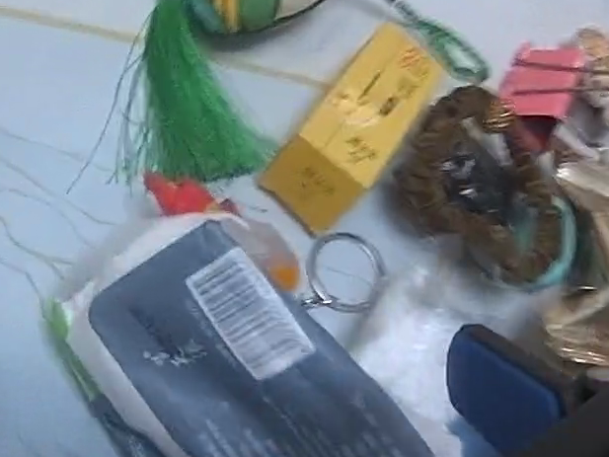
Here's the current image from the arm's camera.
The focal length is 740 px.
### Planning a pinch grasp on the yellow box at pixel (x=364, y=115): how wide is it, in metres? Just the number.
0.031

